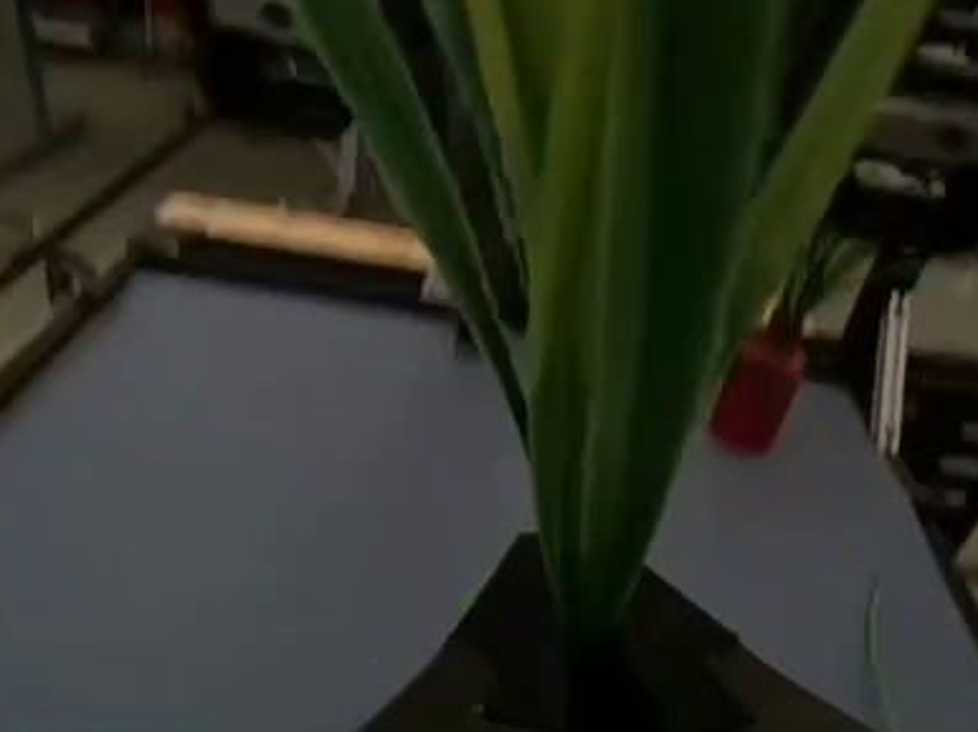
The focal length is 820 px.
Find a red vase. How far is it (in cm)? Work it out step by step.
Location: (766, 371)
Edge pixels: (730, 449), (788, 333)
Span in the image = sqrt((788 - 730)^2 + (449 - 333)^2) = 130 px
Real span: about 11.0 cm
Distance from the camera = focal length * real span / span in the image = 820 * 11.0 / 130 = 69.4 cm
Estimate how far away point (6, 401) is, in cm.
62.1
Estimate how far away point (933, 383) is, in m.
0.84
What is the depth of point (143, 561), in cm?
51.9
